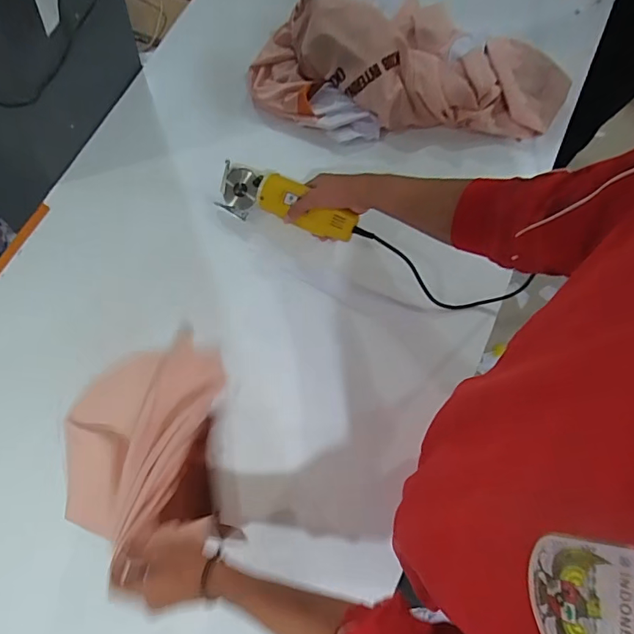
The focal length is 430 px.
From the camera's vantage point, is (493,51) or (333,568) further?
(493,51)

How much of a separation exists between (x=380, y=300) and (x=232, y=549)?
444 millimetres

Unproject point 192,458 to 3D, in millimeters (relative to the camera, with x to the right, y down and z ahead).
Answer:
(-180, 204, 580)

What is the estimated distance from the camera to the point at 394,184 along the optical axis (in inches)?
26.25

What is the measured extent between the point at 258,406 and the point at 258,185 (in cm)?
36.6

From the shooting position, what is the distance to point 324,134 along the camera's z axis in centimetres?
85.2

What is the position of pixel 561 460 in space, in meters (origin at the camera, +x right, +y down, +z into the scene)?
(0.134, 0.083, 0.258)

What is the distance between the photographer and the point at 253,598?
415mm

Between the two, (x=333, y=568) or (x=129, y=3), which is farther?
(x=129, y=3)

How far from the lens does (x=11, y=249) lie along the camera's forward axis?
0.716 metres

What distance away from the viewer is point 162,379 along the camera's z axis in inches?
23.93

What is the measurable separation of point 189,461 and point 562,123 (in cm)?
85.1

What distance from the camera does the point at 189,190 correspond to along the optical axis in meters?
0.808

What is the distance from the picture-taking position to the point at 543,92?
87.2 centimetres

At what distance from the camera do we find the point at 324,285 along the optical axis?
740mm

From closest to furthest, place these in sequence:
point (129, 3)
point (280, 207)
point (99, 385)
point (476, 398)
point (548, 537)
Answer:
point (548, 537) < point (476, 398) < point (99, 385) < point (280, 207) < point (129, 3)

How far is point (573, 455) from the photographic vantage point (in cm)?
25.1

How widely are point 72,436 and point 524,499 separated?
0.580 m

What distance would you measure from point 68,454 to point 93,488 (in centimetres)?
6.4

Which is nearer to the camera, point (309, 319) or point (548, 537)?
point (548, 537)

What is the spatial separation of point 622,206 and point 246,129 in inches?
24.42

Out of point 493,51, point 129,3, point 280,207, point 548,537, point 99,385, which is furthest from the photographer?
point 129,3

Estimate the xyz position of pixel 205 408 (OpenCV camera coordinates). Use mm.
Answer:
(-168, 138, 615)
